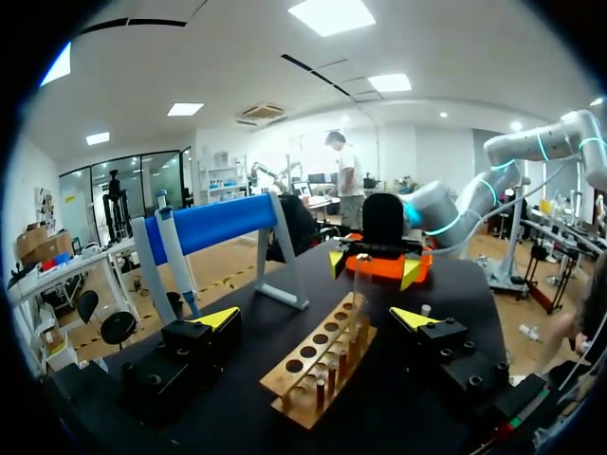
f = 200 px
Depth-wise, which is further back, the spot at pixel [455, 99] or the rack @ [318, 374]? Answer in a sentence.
As for the spot at pixel [455, 99] and the rack @ [318, 374], the farther away is the spot at pixel [455, 99].
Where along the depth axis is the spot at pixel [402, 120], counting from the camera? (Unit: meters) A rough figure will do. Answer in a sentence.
The camera sees the spot at pixel [402, 120] at a depth of 4.00 m.
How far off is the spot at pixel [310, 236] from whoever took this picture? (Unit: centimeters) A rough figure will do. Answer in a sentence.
The spot at pixel [310, 236] appears at a camera distance of 147 cm.
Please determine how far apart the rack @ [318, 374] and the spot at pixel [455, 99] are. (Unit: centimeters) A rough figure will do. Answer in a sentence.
The Euclidean distance from the rack @ [318, 374] to the spot at pixel [455, 99] measures 416 cm.
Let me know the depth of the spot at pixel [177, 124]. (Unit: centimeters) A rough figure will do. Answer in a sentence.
The camera is separated from the spot at pixel [177, 124] by 316 cm.
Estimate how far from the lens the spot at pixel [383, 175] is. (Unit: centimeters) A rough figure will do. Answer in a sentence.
The distance between the lens and the spot at pixel [383, 175] is 494 cm.
